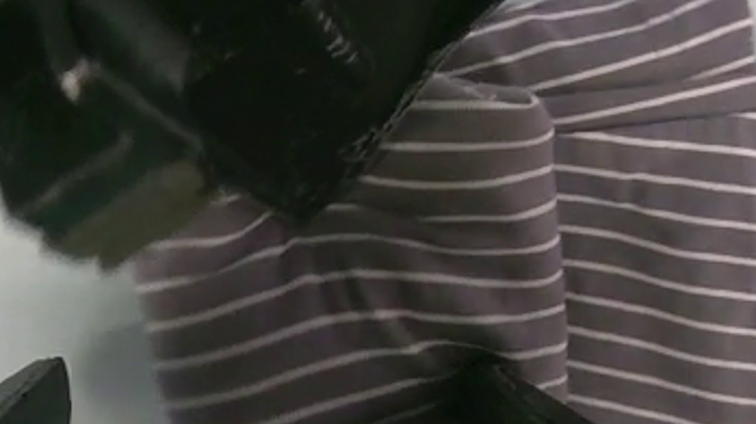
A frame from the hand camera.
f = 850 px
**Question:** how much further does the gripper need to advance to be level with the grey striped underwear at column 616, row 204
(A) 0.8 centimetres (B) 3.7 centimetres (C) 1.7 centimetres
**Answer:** (B)

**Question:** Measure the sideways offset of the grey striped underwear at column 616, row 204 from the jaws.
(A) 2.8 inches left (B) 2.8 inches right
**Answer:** (B)

